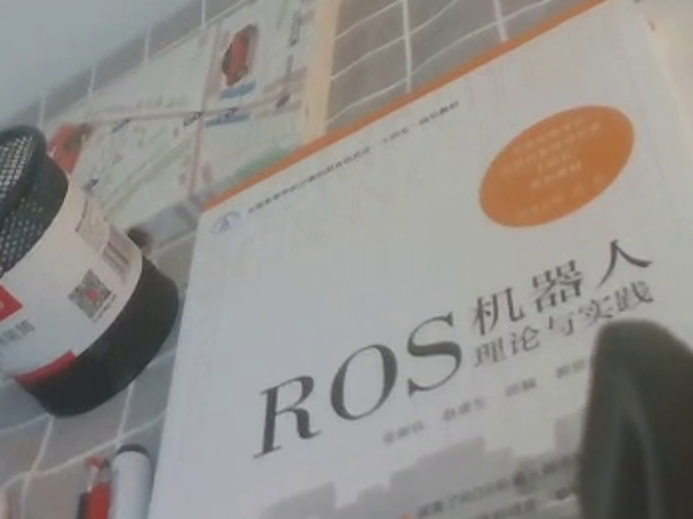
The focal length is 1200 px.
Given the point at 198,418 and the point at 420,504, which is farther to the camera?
the point at 198,418

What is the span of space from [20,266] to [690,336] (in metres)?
0.274

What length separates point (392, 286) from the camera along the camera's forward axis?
383mm

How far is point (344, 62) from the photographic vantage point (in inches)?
23.74

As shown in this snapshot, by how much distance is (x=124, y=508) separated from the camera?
43.4 cm

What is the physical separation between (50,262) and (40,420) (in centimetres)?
8.9

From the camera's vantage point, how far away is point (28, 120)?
82.7 centimetres

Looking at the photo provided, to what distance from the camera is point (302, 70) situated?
592 mm

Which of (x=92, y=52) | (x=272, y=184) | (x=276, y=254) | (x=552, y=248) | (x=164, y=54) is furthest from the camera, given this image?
(x=92, y=52)

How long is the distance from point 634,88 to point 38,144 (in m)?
0.243

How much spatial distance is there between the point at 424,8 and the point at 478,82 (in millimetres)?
167

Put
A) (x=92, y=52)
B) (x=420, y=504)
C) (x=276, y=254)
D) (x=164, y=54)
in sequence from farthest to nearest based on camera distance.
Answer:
(x=92, y=52) > (x=164, y=54) > (x=276, y=254) > (x=420, y=504)

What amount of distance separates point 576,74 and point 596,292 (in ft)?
0.334

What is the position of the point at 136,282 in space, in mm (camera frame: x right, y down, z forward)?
(-90, 10, 516)

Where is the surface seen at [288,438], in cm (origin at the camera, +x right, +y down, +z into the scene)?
(-1.7, 5.3, 36.0)

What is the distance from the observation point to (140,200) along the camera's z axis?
0.596 meters

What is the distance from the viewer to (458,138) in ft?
1.375

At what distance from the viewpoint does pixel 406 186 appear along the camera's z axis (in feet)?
1.366

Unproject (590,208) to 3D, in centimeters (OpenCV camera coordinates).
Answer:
(6.9, -1.5, 35.7)

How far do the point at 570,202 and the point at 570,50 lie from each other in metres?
0.077

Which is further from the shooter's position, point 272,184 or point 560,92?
point 272,184

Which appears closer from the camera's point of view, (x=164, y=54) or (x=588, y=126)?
(x=588, y=126)

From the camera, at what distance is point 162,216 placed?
57.5cm
